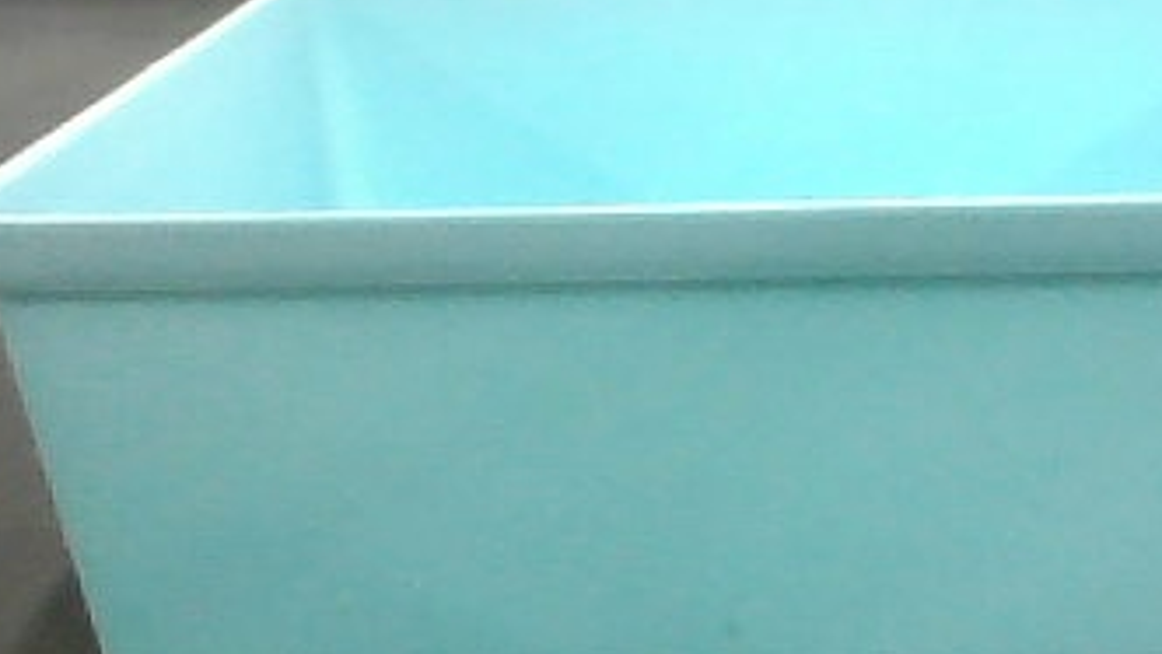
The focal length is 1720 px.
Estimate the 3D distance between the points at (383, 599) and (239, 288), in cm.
6.6
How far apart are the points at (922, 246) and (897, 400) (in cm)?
3.0
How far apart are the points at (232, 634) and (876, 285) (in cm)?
14.0
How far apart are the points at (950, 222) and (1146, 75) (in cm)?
24.7
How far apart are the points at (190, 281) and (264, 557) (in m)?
0.057
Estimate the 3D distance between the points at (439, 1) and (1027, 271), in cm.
27.6
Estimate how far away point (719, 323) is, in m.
0.302
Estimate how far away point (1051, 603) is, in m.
0.322
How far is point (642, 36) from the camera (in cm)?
51.1
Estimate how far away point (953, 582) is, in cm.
32.2
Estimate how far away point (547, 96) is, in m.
0.518
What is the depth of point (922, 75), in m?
0.510
